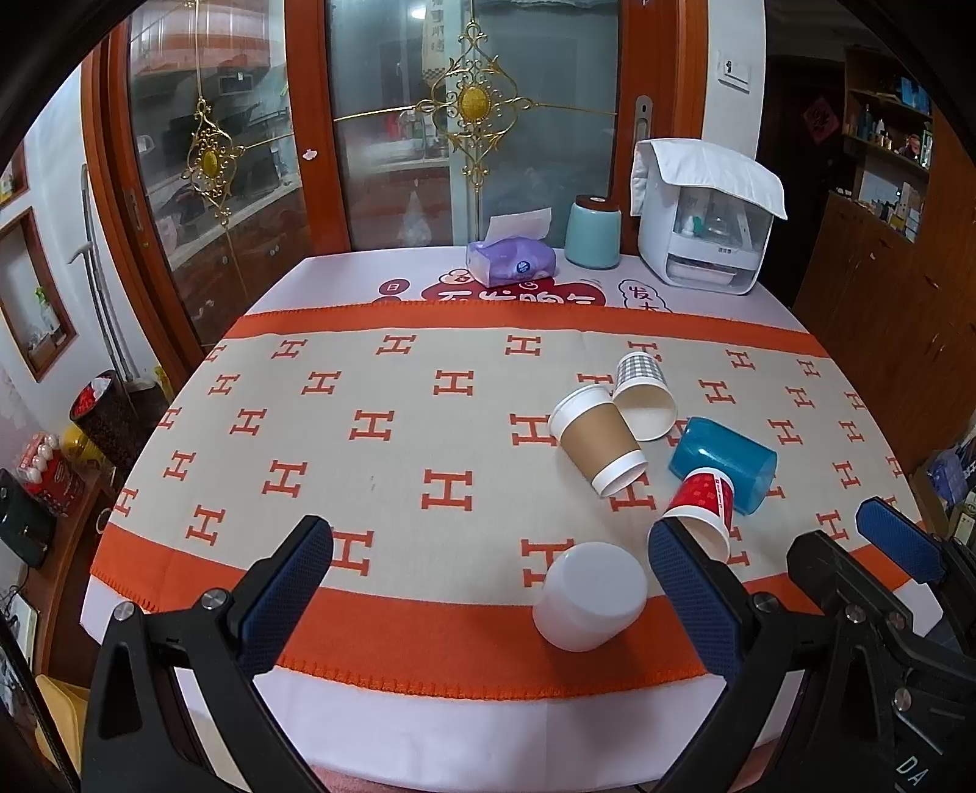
Prompt: In a NumPy image array indexed as img[row, col] with row 0 at the top, is the row index of the purple tissue pack larger than that of the brown sleeved paper cup near 587,425?
Response: no

Prompt: If both were the same real size, which would look bigger in the photo: the purple tissue pack or the white cup near 595,587?
Response: the white cup

Prompt: Suppose the white cup near 595,587 and the purple tissue pack were shifted, keeping their distances from the camera, so it looked straight through both. Which would be in front, the purple tissue pack or the white cup near 595,587?
Response: the white cup

